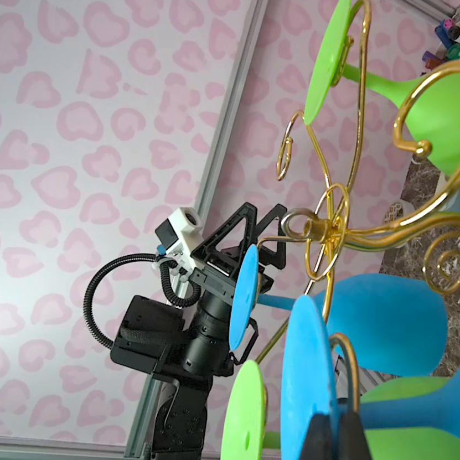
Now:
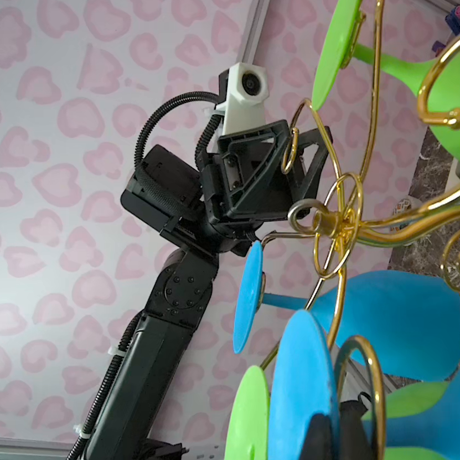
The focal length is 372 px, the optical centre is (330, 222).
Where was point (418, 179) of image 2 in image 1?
[410, 183]
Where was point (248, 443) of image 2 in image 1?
[244, 429]
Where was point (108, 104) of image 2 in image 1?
[107, 109]
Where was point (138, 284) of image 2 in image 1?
[135, 285]
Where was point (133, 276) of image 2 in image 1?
[130, 277]
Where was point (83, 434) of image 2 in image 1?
moved
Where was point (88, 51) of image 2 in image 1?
[88, 56]
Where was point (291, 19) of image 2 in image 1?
[287, 26]
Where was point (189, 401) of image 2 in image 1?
hidden
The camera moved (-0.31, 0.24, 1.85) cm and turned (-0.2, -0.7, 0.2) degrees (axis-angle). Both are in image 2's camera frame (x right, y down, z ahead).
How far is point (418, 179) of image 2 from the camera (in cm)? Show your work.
Match in image 1: (410, 183)
Lens distortion: small
Corrected for the turn = (410, 183) rotated by (0.2, 0.7, -0.2) degrees = (415, 181)
Parallax in x = 415 − 418 = -3 px, too small to triangulate
Estimated depth ≈ 76.1 cm
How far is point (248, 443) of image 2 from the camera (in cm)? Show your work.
Match in image 1: (244, 429)
Lens distortion: small, but non-square pixels can throw off triangulation
Estimated depth ≈ 17.8 cm
